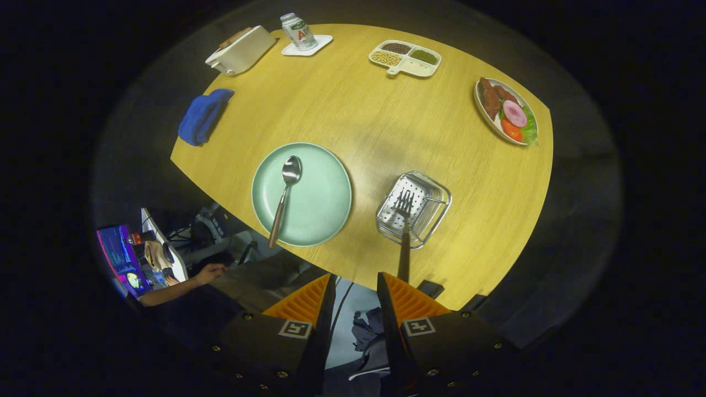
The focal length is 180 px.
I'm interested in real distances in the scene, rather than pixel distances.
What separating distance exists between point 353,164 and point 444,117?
0.217 m

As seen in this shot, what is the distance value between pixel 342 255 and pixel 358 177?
0.587 ft

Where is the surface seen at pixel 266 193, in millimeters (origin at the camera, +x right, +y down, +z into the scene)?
(-190, -30, 345)

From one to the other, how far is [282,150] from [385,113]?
21.6cm

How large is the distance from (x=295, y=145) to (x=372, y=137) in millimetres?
146

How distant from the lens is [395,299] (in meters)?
0.097

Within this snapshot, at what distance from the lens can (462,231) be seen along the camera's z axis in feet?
1.039

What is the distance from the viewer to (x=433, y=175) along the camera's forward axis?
1.024 feet

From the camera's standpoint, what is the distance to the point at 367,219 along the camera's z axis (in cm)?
33.9

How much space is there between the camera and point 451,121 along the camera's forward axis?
0.291m

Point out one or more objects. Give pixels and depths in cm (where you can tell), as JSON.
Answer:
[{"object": "spoon", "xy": [284, 198], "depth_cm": 33.1}, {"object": "wooden table", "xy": [358, 121], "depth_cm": 31.7}, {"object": "plate", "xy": [317, 209], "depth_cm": 34.0}, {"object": "wire cutlery holder", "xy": [413, 208]}]

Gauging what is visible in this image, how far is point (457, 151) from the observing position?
0.981 ft

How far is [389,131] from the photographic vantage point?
0.312 meters

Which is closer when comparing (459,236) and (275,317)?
(275,317)

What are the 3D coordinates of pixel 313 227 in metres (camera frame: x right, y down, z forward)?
(-0.086, 0.049, 0.344)

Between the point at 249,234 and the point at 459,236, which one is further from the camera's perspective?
the point at 249,234

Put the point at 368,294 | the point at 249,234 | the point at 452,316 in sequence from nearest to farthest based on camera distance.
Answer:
the point at 452,316, the point at 368,294, the point at 249,234

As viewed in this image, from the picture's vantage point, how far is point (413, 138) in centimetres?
30.8
